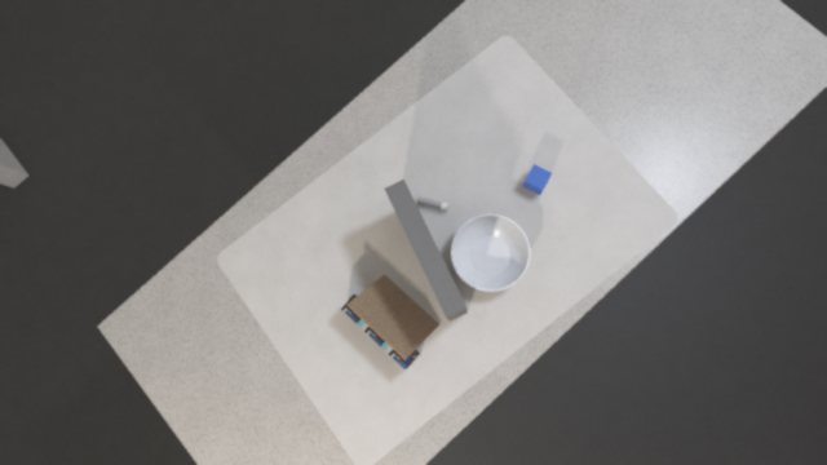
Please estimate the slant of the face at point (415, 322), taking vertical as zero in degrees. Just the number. 49
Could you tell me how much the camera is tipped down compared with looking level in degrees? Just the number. 77
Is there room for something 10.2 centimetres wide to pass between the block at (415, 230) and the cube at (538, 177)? yes
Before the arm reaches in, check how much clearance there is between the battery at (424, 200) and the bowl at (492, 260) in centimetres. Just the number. 4.7
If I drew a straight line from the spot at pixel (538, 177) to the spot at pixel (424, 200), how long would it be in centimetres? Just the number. 18.8
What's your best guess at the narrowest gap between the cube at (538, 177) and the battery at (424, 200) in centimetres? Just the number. 12.6
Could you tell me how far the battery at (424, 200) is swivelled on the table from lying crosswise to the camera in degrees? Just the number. 17
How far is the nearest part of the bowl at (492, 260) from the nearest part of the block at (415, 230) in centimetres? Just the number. 1.2
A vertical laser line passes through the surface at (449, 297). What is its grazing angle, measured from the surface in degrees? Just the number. 90
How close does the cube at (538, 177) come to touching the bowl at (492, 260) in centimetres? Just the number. 6.7
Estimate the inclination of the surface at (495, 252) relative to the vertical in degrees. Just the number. 90
